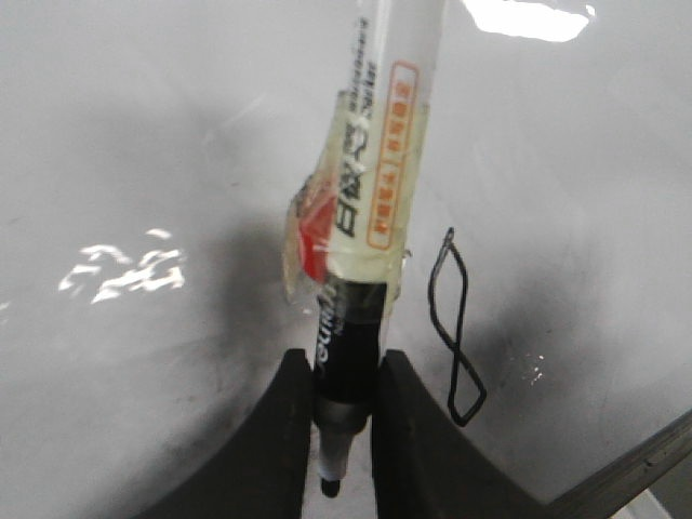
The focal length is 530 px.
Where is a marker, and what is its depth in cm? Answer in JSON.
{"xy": [362, 216], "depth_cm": 9.5}
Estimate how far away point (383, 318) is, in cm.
10.5
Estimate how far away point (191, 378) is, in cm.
12.1
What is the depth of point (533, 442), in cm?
21.1
